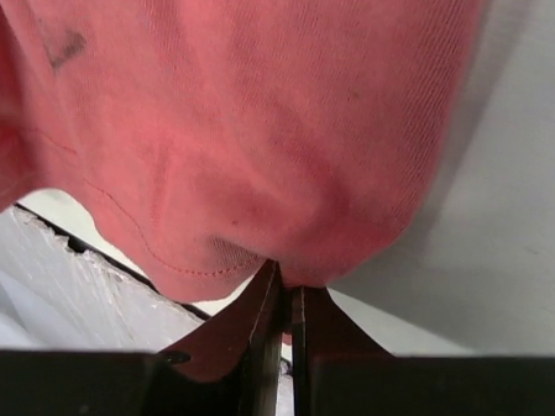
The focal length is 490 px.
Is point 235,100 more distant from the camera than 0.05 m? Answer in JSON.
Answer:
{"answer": true}
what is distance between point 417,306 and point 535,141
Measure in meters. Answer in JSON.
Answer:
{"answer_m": 0.061}
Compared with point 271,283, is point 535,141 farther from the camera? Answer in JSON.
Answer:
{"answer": false}
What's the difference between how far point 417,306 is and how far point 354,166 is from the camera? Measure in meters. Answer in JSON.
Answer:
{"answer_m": 0.027}
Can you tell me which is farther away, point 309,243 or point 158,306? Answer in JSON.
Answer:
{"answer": "point 158,306"}
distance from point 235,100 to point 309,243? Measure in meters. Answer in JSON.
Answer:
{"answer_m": 0.039}
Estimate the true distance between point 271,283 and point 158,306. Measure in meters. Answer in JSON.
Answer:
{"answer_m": 0.120}
